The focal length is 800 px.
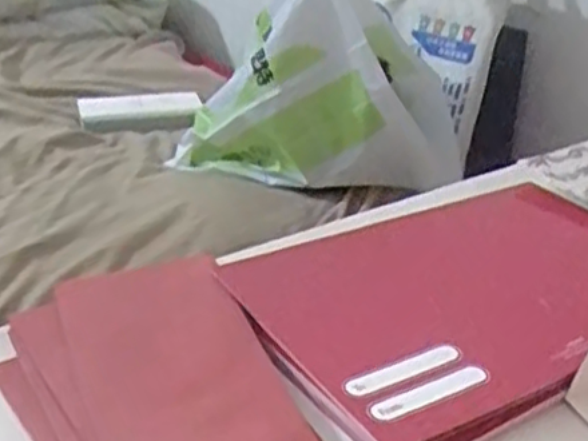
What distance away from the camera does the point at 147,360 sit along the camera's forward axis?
385 mm

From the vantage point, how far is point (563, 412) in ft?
1.268

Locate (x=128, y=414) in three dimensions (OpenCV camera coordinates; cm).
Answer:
(-7.2, 8.5, 35.2)

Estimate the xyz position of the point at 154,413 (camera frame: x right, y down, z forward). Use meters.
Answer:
(-0.061, 0.084, 0.351)

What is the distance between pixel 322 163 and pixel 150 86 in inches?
16.75

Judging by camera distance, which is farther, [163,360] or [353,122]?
[353,122]

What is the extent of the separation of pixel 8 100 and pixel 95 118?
4.85 inches

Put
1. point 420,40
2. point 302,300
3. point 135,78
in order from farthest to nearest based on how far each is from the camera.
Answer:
point 135,78 > point 420,40 > point 302,300

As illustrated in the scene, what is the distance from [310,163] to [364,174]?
0.194ft

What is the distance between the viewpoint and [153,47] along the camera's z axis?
54.83 inches

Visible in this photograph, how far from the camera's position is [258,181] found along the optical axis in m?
0.871

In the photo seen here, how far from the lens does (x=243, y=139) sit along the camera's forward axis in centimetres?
88.4

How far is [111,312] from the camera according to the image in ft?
1.413

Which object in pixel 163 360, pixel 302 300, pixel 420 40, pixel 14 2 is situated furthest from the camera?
pixel 14 2

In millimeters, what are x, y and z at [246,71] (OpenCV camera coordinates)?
(-50, -158, 842)

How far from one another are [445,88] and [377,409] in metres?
0.585

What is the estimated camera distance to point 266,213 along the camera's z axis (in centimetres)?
83.5

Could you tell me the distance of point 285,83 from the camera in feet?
2.681

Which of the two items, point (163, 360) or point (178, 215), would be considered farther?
point (178, 215)

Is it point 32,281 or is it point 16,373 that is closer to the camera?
point 16,373

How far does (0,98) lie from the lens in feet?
3.604

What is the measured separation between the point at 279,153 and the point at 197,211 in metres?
0.118

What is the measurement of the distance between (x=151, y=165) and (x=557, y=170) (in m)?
0.520
